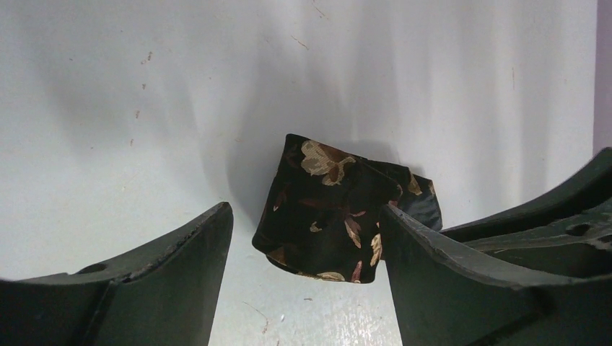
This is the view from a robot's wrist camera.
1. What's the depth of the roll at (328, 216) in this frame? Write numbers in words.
Sixteen centimetres
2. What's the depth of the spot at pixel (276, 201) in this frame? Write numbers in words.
Sixteen centimetres
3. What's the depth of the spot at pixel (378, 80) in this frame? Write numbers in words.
Twenty-five centimetres
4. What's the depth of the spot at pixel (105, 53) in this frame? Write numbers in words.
Fifteen centimetres
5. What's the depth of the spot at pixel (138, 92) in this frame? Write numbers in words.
Sixteen centimetres
